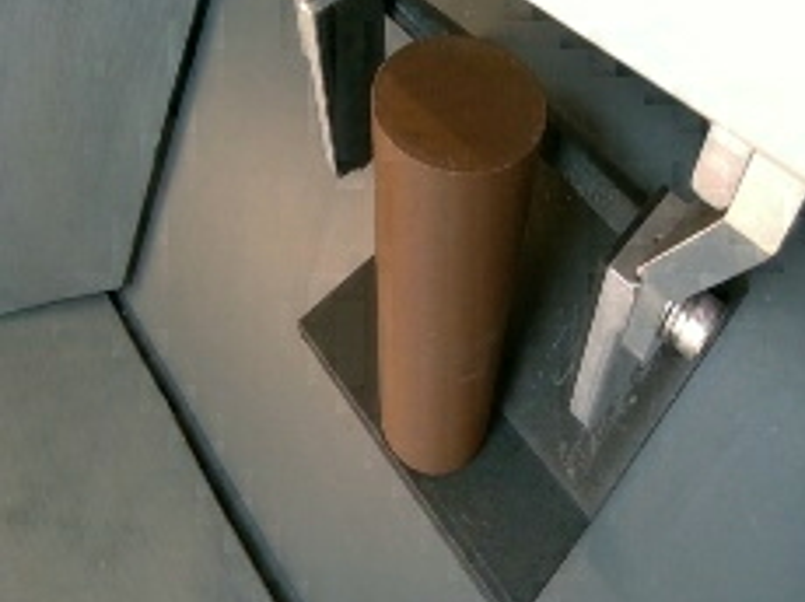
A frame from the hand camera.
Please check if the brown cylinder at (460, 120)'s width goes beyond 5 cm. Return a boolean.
false
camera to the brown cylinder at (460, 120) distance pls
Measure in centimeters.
12.0 cm
